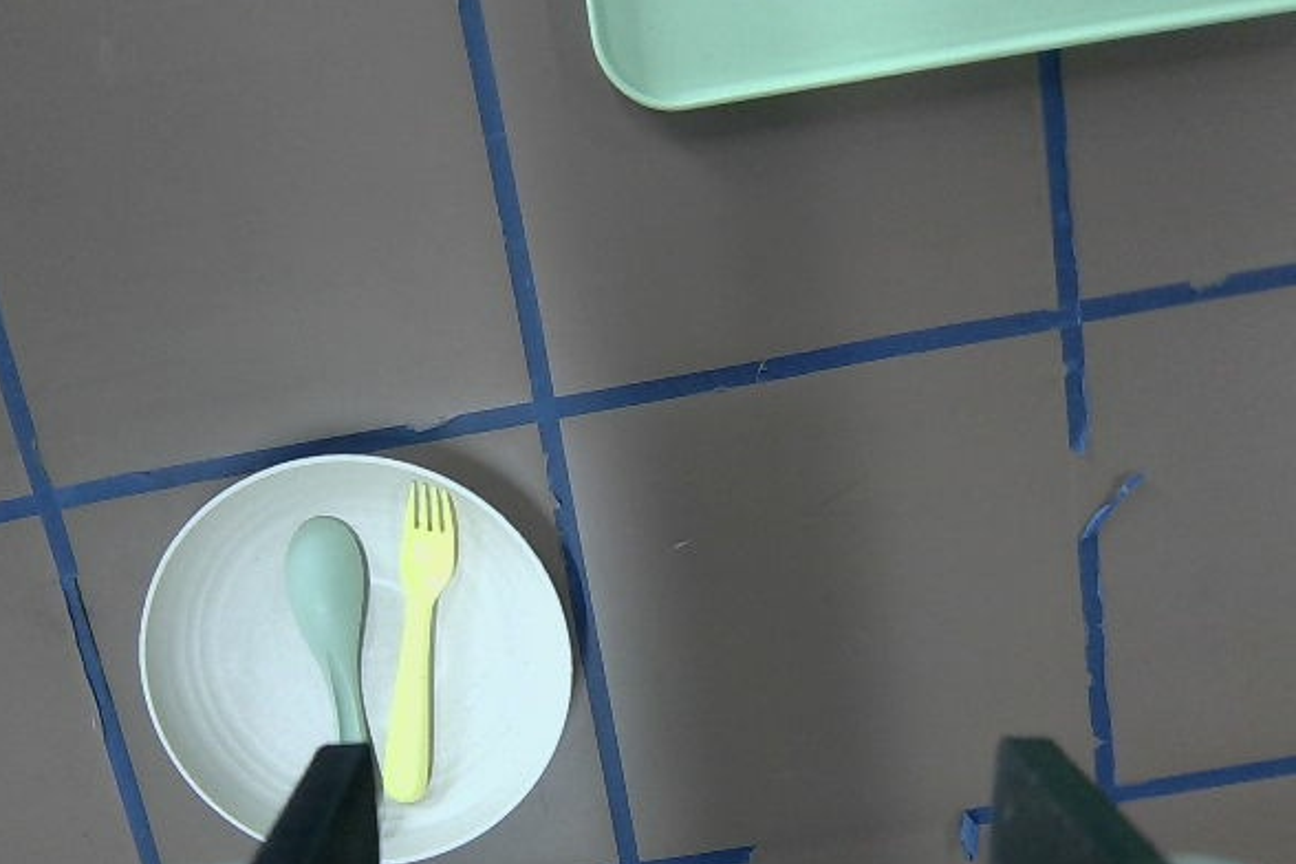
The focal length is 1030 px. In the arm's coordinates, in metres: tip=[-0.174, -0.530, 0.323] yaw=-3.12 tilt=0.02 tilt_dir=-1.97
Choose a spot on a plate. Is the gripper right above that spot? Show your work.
Plate: pixel (230, 675)
Going straight down, the gripper lands at: (642, 471)
Error right in the picture ≈ -0.200 m
Error up in the picture ≈ -0.098 m
Picture right, in the arm's axes = (cos(yaw), sin(yaw)) = (cos(-3.12), sin(-3.12)) = (-1.000, -0.022)
Picture up, in the arm's axes = (-sin(yaw), cos(yaw)) = (0.022, -1.000)
Move = error right × picture right + error up × picture up = -0.200 × (-1.000, -0.022) + (-0.098) × (0.022, -1.000) = (0.198, 0.102) m
Target = tip + move = (-0.174, -0.530) + (0.198, 0.102) = (0.024, -0.428) m
Distance to move = √(0.198² + 0.102²) = 0.223 m
Lined up (within 0.02 m)? 0.223 ≥ 0.02, so no
